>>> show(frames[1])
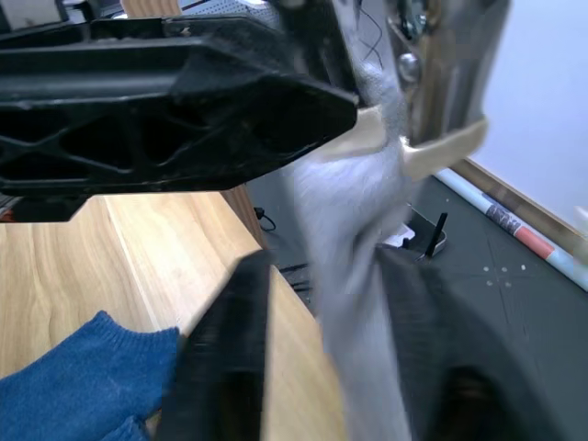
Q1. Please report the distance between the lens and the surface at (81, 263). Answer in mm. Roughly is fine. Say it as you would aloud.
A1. three hundred thirty-four millimetres

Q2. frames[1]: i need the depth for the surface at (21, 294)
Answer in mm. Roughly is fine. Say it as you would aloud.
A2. three hundred twenty millimetres

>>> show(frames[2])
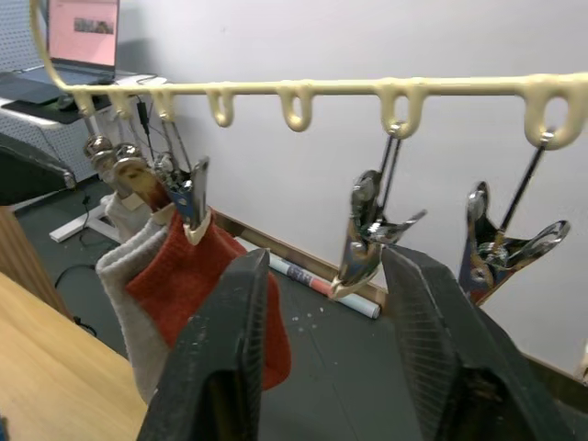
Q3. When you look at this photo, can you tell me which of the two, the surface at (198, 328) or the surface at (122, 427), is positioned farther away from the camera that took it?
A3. the surface at (122, 427)

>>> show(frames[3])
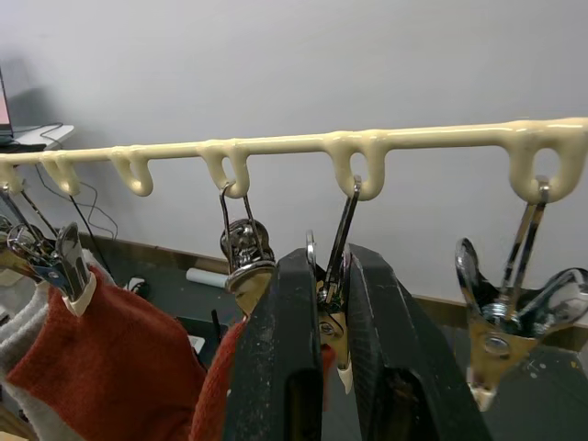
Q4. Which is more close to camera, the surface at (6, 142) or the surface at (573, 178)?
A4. the surface at (573, 178)

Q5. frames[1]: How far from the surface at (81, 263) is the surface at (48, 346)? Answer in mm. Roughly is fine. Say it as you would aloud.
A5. eighty-one millimetres

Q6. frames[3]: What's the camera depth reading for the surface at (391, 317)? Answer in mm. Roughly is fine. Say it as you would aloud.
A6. sixty-eight millimetres

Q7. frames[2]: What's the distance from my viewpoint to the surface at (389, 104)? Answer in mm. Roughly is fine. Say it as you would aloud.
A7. one hundred forty millimetres

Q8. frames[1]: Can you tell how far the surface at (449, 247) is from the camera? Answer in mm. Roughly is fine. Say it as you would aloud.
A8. one thousand twenty-four millimetres

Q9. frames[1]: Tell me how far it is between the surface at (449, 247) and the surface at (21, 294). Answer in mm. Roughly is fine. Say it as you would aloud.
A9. nine hundred eighty-six millimetres

